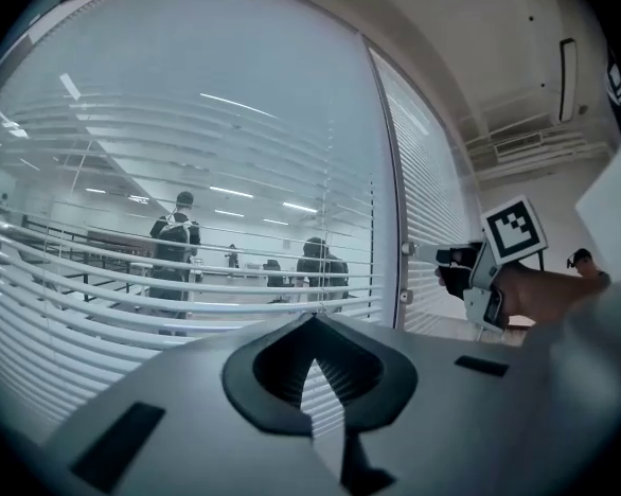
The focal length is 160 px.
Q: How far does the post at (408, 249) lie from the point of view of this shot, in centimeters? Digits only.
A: 30
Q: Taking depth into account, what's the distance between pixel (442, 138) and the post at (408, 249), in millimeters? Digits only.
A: 1004
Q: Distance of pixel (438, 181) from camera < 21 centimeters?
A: Nope
